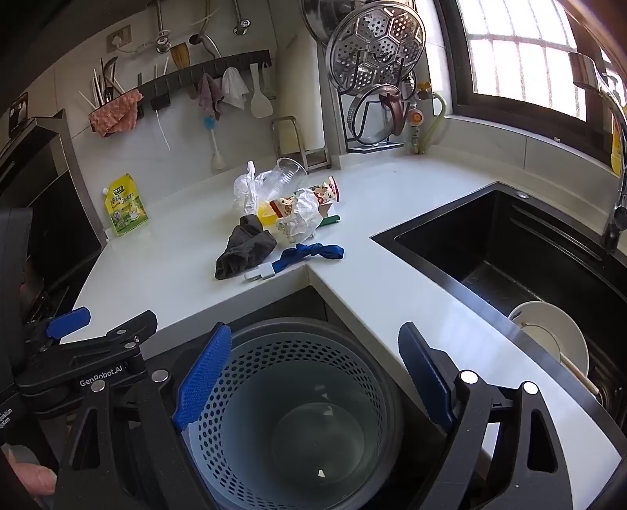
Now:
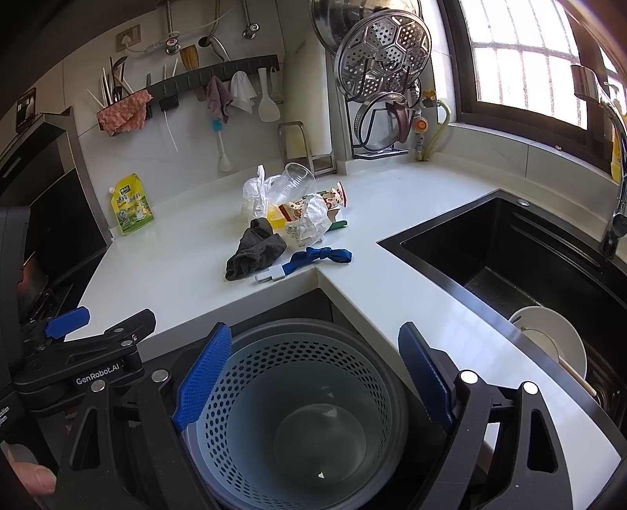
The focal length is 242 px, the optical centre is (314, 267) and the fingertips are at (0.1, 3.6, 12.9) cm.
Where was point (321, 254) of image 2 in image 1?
[312, 251]
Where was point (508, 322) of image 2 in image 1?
[507, 319]
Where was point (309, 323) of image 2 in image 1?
[301, 321]
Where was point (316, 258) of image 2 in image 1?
[307, 255]
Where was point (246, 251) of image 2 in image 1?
[234, 249]
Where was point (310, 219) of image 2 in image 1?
[300, 215]
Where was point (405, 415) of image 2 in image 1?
[400, 414]
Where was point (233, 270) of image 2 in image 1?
[223, 269]
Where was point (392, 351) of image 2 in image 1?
[384, 350]
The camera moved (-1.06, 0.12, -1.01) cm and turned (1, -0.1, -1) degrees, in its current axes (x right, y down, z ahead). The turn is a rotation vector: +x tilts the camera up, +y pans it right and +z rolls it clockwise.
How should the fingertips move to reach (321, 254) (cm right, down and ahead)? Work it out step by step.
Same point in image 1: (312, 251)
Lens distortion: small
Without the rotation = (312, 251) rotated by (-1, 0.1, 1) degrees = (313, 255)
Shift in x = 313 - 321 = -8 px, too small to triangulate
Estimated depth ~ 31.0 cm
Right of the camera = (x - centre x) * depth / focal length = (321 - 314) * 31.0 / 242 = 0.9 cm
Down from the camera = (y - centre y) * depth / focal length = (254 - 267) * 31.0 / 242 = -1.7 cm
From the fingertips = (right, down, depth) - fingertips = (0.9, -1.7, 31.0) - (0.1, 3.6, 12.9) = (0.8, -5.3, 18.1) cm
Would the fingertips close on that exact spot? no
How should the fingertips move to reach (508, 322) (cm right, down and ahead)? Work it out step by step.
Same point in image 1: (507, 319)
Lens distortion: too large to triangulate
Estimated depth ~ 18.5 cm
Right of the camera ~ 19.9 cm
Down from the camera ~ 5.6 cm
From the fingertips = (right, down, depth) - fingertips = (19.9, 5.6, 18.5) - (0.1, 3.6, 12.9) = (19.8, 2.0, 5.6) cm
Would the fingertips close on that exact spot? no
